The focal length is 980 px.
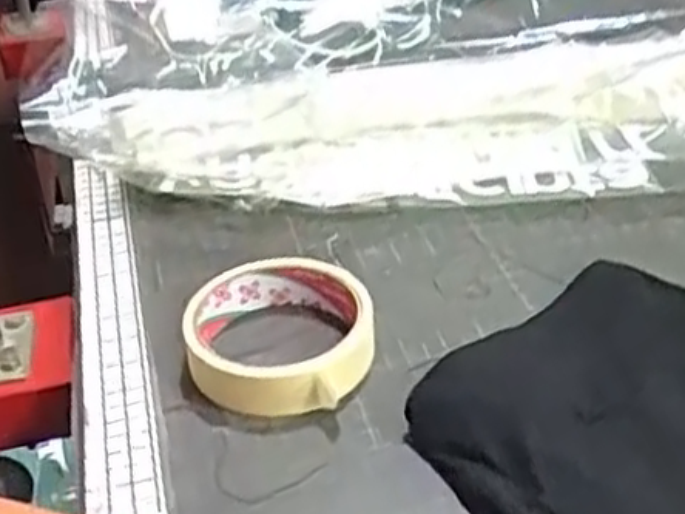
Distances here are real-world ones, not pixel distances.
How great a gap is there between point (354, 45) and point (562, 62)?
161 mm

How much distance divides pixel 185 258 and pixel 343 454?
188 mm

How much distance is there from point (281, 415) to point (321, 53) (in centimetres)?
37.2

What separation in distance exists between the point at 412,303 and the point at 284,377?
0.094m

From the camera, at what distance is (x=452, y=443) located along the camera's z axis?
0.398 metres

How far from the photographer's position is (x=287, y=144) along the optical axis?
617 mm

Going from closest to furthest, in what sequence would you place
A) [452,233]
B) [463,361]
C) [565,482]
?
[565,482] < [463,361] < [452,233]

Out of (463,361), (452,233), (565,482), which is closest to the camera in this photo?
(565,482)

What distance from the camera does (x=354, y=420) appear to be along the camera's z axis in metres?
0.438

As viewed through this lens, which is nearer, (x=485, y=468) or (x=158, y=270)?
(x=485, y=468)

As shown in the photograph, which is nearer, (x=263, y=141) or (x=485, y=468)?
(x=485, y=468)

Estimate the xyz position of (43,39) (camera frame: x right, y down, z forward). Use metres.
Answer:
(-0.260, -0.190, 0.841)

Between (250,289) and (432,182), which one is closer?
(250,289)

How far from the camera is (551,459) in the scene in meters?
0.389

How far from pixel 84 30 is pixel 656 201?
41.6 cm

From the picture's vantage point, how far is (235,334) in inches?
19.50

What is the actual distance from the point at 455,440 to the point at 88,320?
0.210 m

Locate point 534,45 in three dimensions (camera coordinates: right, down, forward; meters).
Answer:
(0.139, -0.153, 0.708)

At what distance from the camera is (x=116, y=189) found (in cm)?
60.7

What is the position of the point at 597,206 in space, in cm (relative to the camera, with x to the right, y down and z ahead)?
(14.8, -3.0, 57.3)

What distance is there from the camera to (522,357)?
0.441 m

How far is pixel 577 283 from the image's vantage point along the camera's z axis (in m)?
0.499

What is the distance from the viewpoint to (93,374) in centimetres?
47.4
